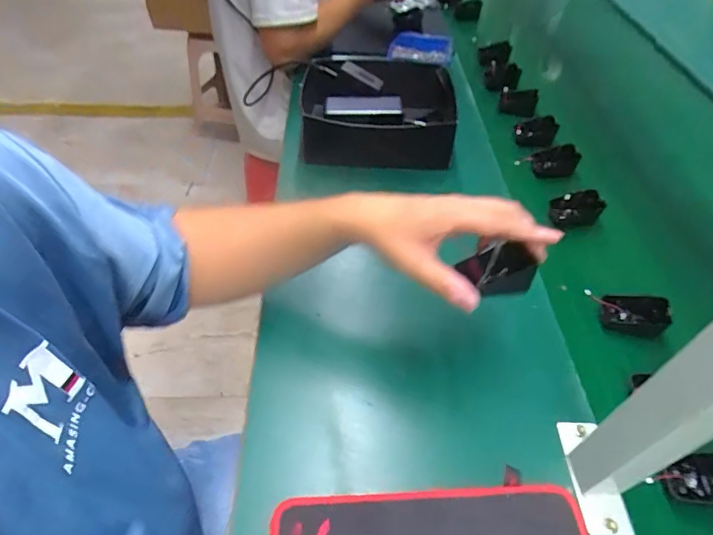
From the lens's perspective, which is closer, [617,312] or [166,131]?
[617,312]

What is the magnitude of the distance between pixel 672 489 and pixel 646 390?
16.4cm

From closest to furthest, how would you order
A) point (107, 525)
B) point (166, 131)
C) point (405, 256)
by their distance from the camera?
point (107, 525) → point (405, 256) → point (166, 131)

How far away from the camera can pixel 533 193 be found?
730 millimetres

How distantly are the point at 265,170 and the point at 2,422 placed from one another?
98.2 centimetres

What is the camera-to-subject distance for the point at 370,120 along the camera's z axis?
2.172ft

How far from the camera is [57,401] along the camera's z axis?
27.2 centimetres

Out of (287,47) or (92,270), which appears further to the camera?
(287,47)

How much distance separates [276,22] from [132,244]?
508mm

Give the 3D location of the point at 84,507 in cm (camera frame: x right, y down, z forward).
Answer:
(-16.0, 14.1, 27.1)

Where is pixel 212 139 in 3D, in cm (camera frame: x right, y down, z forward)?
(-49.5, -44.2, 159.0)

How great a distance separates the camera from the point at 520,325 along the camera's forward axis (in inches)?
21.05

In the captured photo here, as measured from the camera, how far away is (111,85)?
5.371ft

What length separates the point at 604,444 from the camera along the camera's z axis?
0.370 metres

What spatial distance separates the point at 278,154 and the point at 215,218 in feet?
1.875

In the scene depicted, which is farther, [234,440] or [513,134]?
[513,134]

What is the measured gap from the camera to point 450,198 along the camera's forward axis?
0.398 meters

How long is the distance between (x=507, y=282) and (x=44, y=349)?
1.132 ft

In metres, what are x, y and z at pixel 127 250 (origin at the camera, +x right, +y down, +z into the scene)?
(-0.176, -0.013, 0.354)

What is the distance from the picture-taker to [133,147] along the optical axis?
1.656 m

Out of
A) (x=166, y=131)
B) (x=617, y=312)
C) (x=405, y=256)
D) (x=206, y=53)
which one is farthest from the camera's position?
(x=166, y=131)

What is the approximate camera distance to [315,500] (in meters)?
0.405

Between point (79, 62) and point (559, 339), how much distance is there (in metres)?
1.846
